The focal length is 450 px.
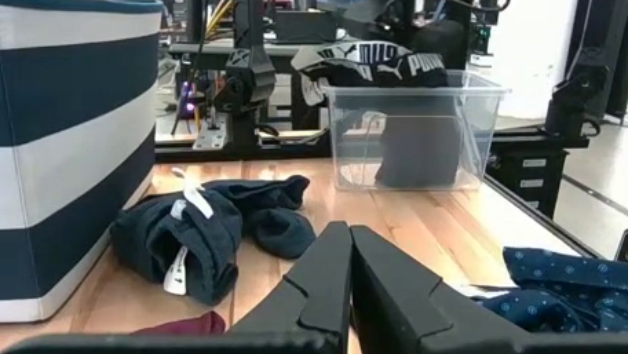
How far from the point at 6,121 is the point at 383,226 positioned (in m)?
0.450

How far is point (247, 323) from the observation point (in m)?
0.061

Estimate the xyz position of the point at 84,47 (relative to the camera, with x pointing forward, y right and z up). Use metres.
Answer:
(0.400, -0.210, 0.119)

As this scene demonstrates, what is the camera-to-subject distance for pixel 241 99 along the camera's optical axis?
2.426ft

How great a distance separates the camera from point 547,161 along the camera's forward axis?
3.489 ft

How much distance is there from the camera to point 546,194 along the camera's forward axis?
1114mm

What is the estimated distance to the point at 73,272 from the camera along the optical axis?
454 millimetres

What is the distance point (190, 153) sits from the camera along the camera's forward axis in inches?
33.65

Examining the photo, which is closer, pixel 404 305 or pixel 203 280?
pixel 404 305

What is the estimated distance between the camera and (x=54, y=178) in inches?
15.49

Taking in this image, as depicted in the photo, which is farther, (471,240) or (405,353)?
(471,240)

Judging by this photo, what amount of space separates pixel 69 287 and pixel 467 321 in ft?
1.580

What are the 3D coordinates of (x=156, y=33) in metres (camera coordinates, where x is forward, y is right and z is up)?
(0.584, -0.210, 0.191)

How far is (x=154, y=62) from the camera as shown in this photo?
599 millimetres

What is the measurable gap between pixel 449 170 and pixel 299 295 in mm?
698

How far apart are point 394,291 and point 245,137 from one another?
0.788 m

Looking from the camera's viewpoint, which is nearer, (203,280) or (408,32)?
(203,280)
